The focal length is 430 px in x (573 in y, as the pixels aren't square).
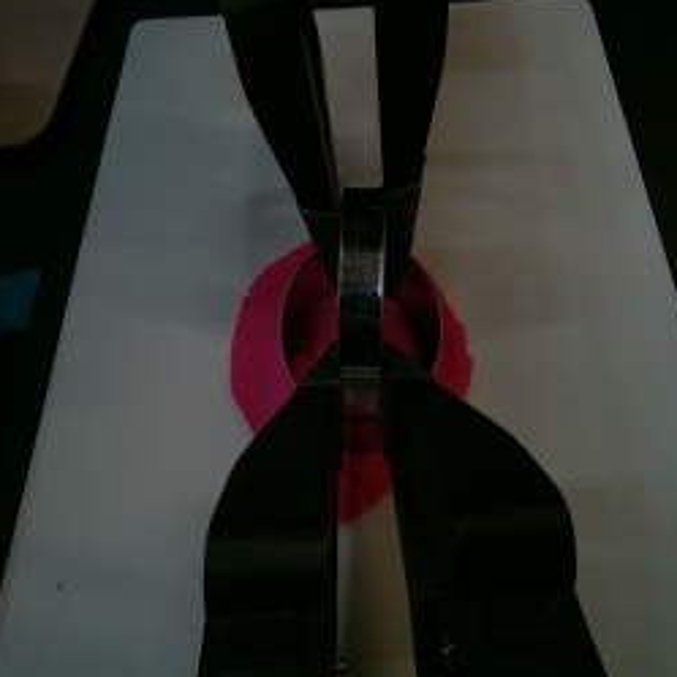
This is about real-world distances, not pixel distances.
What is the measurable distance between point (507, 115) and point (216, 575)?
16.5 cm

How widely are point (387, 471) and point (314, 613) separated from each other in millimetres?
61

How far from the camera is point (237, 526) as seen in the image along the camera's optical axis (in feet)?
0.251

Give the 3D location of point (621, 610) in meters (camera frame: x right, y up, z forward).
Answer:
(0.083, -0.060, 0.122)

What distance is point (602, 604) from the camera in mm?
124

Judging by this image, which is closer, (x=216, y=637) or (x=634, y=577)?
(x=216, y=637)

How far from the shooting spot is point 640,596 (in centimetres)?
12.2

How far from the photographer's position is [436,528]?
0.075 meters

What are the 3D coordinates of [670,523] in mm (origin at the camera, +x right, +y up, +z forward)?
(102, -42, 128)

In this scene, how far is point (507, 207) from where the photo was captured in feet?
0.524

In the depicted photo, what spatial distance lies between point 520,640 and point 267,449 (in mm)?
56

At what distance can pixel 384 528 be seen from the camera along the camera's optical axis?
0.131 metres

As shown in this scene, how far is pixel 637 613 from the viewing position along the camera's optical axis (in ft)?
0.398

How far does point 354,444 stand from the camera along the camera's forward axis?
0.127 meters

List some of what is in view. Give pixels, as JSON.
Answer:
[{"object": "dough", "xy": [275, 365]}, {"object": "cutter", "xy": [341, 297]}]

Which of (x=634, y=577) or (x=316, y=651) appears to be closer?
(x=316, y=651)

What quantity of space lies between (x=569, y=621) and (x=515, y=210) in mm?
119
